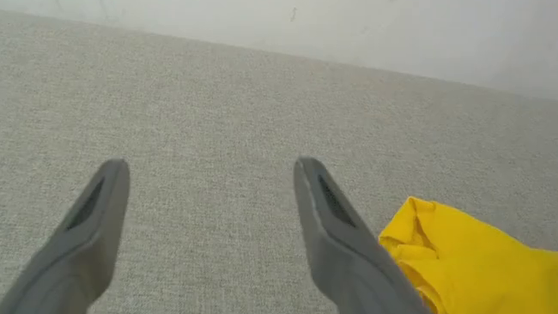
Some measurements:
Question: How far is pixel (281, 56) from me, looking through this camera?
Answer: The camera is separated from pixel (281, 56) by 45.5 cm.

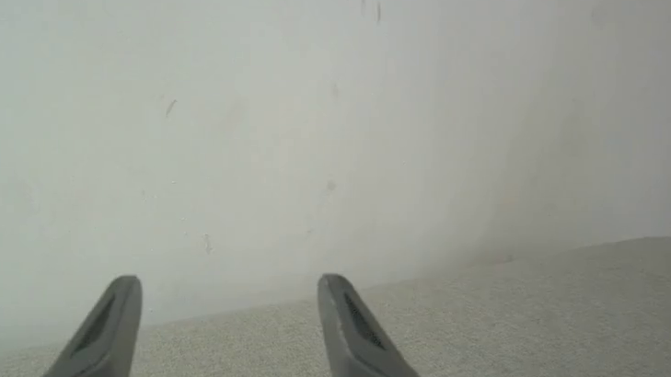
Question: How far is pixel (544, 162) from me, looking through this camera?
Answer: The camera is separated from pixel (544, 162) by 58.2 cm.

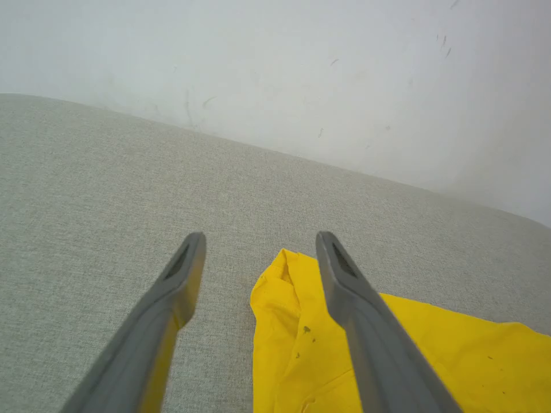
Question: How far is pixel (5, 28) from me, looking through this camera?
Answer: The camera is separated from pixel (5, 28) by 45.5 cm.

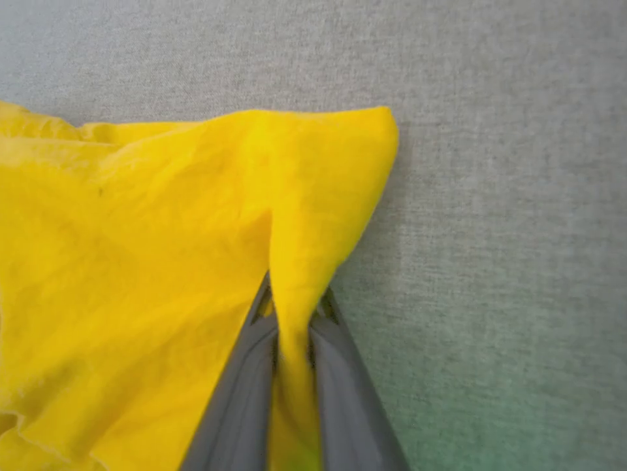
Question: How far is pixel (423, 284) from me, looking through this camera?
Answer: The camera is separated from pixel (423, 284) by 10.1 cm.

